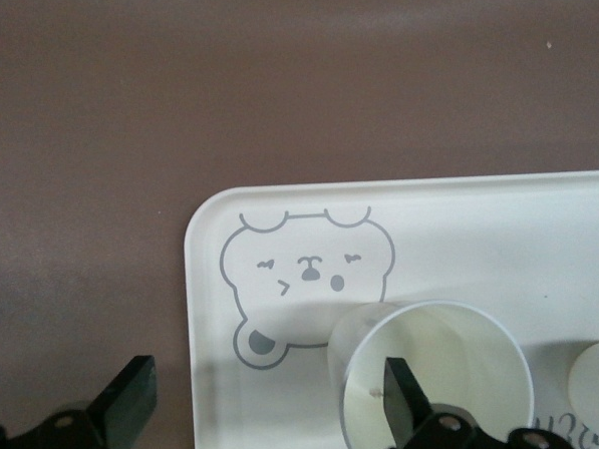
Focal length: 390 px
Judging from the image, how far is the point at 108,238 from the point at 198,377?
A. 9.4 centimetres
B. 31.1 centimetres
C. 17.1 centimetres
A
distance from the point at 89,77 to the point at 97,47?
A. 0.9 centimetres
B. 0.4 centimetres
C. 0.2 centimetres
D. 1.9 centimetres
D
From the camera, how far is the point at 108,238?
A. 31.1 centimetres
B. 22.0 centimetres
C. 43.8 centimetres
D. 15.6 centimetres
B
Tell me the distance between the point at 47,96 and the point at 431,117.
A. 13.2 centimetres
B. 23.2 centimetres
B
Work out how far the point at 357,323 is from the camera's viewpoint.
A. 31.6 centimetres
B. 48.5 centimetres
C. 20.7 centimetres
C
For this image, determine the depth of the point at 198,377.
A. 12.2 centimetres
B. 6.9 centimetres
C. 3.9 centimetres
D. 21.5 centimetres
D
